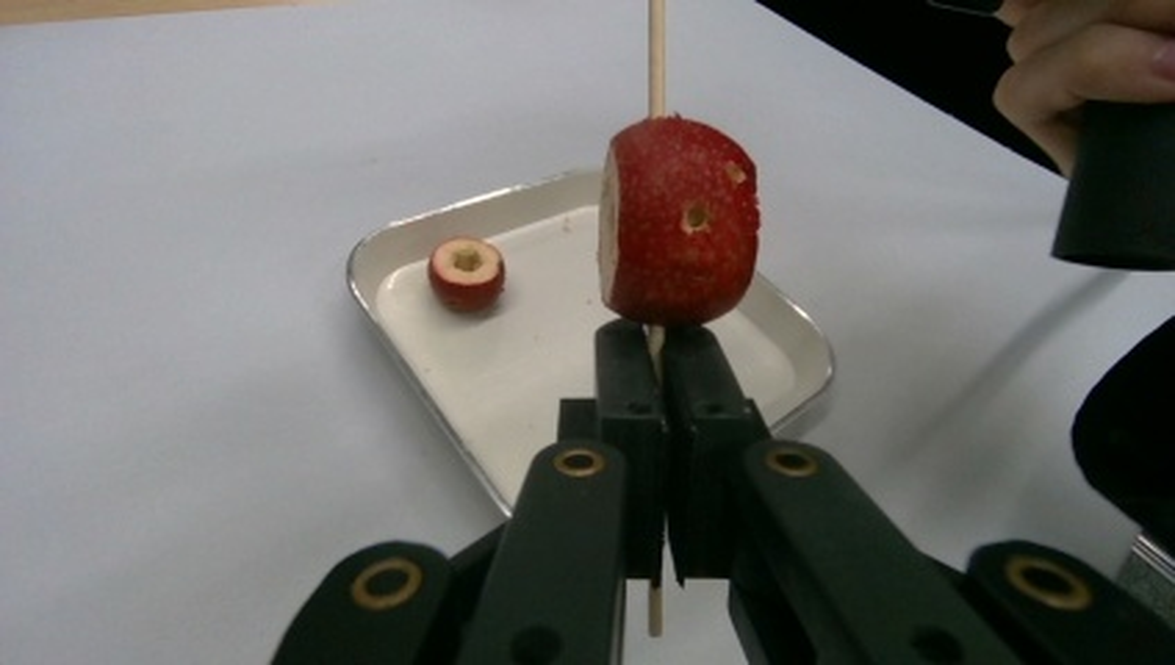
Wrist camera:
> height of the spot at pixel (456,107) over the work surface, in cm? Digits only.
0.0
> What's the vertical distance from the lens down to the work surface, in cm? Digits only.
17.7
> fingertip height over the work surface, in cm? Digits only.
9.2
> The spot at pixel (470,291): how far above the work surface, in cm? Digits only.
1.8
